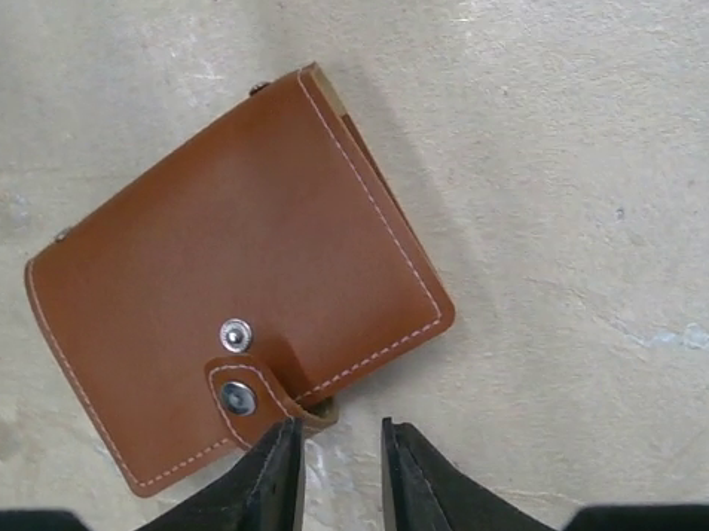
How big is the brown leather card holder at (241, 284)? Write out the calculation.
Actual size ~ 8.1 cm
Edge pixels: (159, 163), (315, 429)
Apparent size = sqrt((315 - 159)**2 + (429 - 163)**2) = 308 px
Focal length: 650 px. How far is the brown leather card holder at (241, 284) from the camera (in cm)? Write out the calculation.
Distance from the camera = focal length * actual size / apparent size = 650 * 8.1 / 308 = 17.1 cm
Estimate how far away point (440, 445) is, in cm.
17.9
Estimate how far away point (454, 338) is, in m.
0.17
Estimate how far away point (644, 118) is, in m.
0.16
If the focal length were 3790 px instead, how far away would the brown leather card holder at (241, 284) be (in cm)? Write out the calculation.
Distance from the camera = focal length * actual size / apparent size = 3790 * 8.1 / 308 = 99.7 cm
